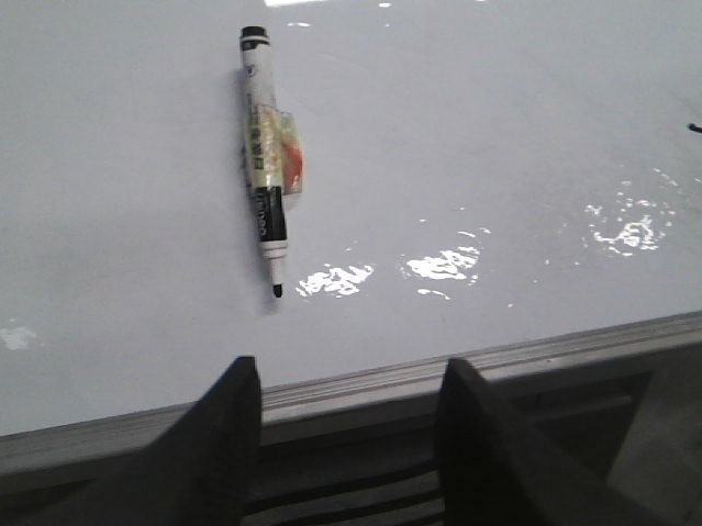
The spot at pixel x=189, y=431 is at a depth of 8.2 centimetres.
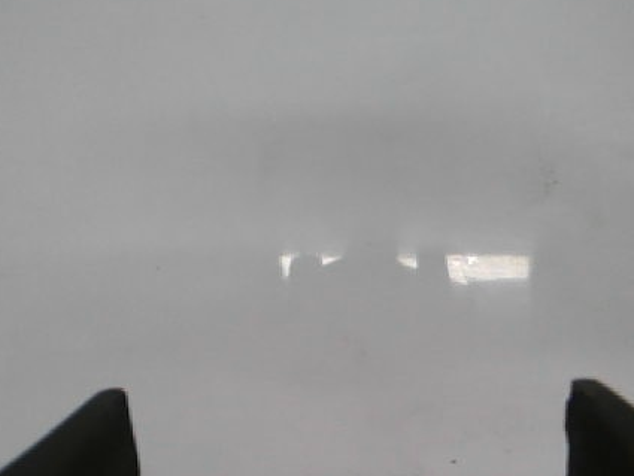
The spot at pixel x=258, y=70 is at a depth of 30.2 centimetres.
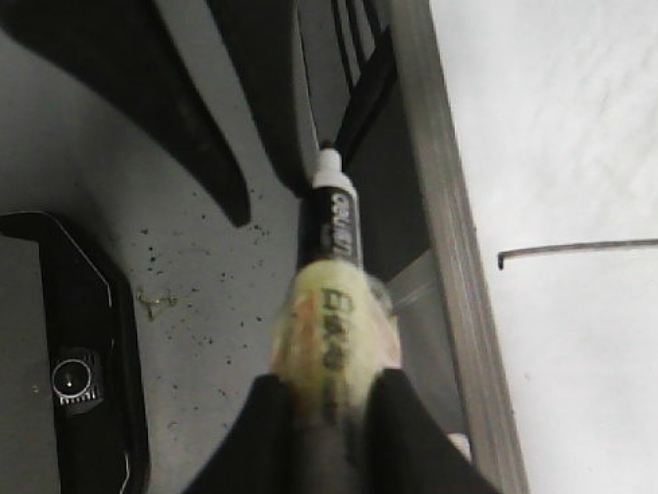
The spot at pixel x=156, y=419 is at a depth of 101.8 centimetres.
